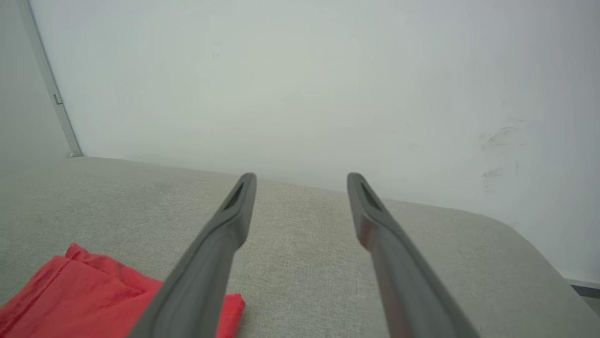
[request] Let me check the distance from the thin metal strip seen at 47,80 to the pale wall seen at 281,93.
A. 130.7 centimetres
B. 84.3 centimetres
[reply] B
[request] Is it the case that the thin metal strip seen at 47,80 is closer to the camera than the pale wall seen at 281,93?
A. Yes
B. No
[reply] B
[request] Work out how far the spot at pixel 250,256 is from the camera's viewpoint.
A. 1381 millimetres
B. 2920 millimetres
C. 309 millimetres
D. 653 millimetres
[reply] C
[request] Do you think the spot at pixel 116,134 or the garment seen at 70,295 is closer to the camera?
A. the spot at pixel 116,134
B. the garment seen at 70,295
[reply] B
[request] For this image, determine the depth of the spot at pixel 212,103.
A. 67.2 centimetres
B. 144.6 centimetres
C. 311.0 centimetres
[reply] A
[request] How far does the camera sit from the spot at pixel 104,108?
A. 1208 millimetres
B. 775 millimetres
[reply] B
